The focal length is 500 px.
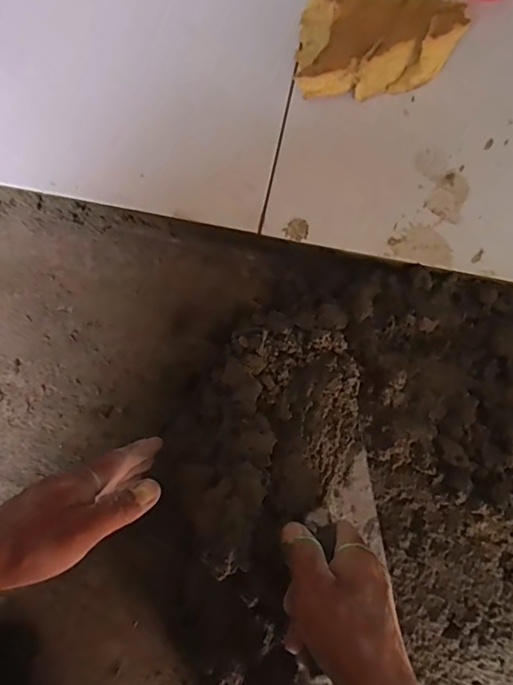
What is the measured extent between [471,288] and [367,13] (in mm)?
304

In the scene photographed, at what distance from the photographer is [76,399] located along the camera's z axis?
0.498m

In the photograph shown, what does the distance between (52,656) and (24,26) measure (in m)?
0.649

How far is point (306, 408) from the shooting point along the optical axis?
0.418m

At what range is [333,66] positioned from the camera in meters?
0.506

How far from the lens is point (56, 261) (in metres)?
0.538

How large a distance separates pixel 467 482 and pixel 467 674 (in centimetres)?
15.5

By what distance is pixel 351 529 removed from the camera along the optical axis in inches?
14.67

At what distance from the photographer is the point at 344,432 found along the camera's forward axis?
0.419 m

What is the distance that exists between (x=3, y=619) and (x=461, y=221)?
0.567 metres

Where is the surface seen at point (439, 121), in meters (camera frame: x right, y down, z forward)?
(0.193, -0.232, 0.520)

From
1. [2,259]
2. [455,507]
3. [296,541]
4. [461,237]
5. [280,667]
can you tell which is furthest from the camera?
[2,259]

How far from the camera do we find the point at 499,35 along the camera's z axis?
0.541 meters

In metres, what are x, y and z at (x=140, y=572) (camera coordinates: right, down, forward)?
(-0.104, 0.208, 0.454)

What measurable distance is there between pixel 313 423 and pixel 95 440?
0.221 m

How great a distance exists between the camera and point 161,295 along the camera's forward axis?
1.703ft

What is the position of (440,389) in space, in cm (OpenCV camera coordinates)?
(17.1, 4.4, 45.7)

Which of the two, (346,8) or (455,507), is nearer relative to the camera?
(455,507)

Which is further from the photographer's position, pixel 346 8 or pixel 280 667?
pixel 346 8

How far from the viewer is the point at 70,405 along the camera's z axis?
498 mm

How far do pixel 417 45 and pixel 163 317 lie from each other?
374 mm

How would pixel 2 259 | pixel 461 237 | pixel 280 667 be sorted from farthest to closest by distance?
pixel 2 259, pixel 461 237, pixel 280 667

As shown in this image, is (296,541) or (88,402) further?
(88,402)
